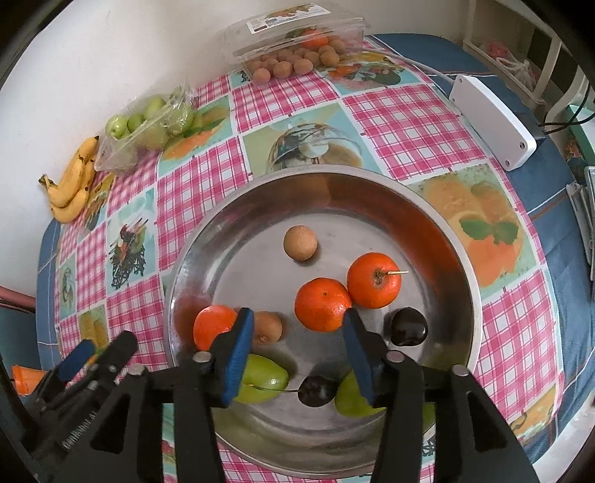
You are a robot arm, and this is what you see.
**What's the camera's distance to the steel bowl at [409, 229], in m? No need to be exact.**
Roughly 0.15 m from the viewpoint.

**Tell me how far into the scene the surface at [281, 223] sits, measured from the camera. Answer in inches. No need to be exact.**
Somewhere near 7 in.

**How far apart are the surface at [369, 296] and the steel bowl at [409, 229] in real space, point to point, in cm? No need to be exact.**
That's roughly 6 cm.

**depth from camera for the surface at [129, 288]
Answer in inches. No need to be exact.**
Somewhere near 9 in.

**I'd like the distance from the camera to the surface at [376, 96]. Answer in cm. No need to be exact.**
About 20 cm.

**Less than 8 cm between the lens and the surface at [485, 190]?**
no

